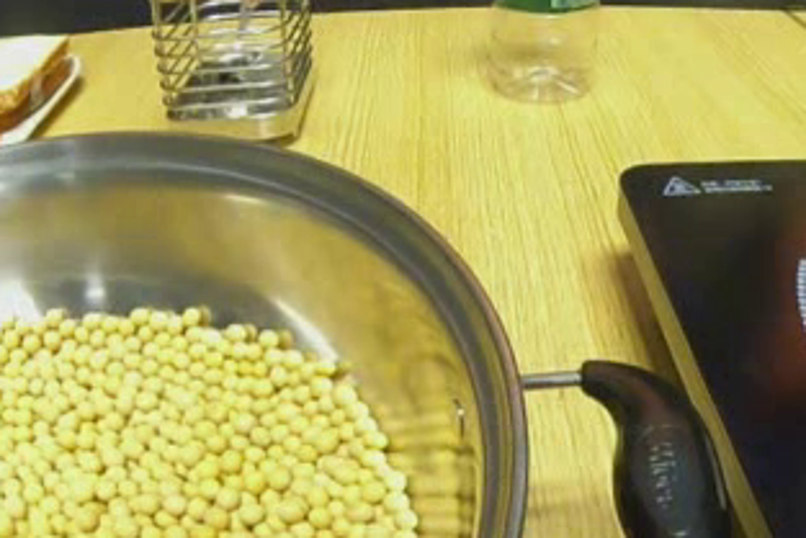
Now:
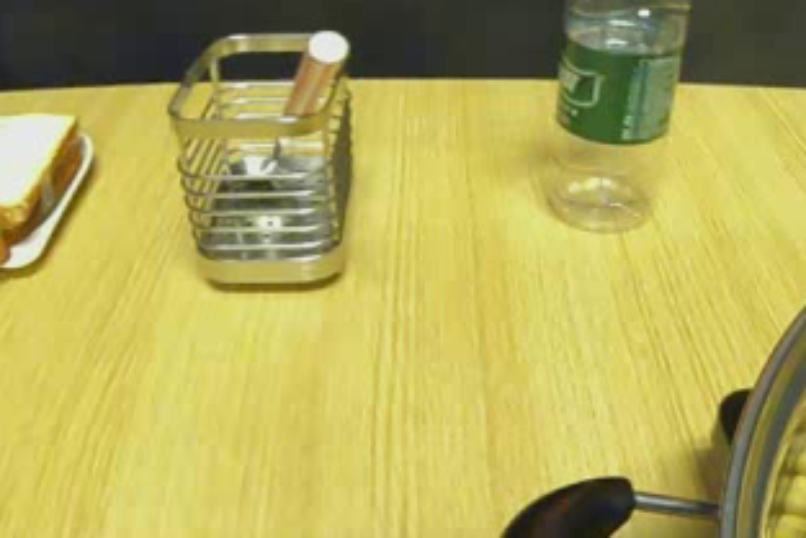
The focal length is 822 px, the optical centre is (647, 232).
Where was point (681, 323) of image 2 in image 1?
[616, 172]
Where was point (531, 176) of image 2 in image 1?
[478, 69]
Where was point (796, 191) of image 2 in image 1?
[733, 76]
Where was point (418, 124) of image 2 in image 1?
[378, 39]
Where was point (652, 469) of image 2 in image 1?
[583, 291]
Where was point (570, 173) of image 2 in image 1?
[514, 65]
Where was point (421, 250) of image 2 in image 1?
[373, 120]
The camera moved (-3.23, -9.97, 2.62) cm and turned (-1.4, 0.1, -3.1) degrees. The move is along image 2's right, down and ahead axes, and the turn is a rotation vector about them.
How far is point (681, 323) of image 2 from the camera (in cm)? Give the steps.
Same point in image 1: (616, 172)
Lens distortion: too large to triangulate
Estimated depth ≈ 40.1 cm
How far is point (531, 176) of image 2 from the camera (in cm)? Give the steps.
Same point in image 1: (478, 69)
Lens distortion: too large to triangulate
Estimated depth ≈ 50.1 cm
